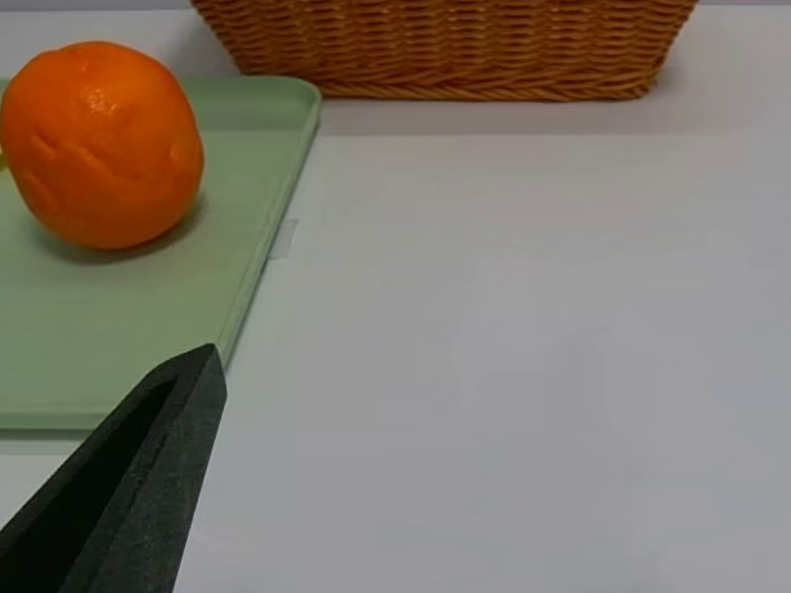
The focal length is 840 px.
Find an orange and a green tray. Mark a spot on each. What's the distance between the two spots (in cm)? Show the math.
Orange: pixel (97, 122), depth ~ 29.5 cm
Green tray: pixel (17, 326), depth ~ 30.7 cm
Gap in the image plane ~ 7.9 cm
Depth gap = 30.7 - 29.5 = 1.2 cm
Straight-line distance = sqrt(gap in the image plane**2 + depth gap**2) = sqrt(7.9**2 + 1.2**2) = 8.0 cm
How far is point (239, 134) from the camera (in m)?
0.422
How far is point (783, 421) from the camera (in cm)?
26.7
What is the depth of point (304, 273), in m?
0.333
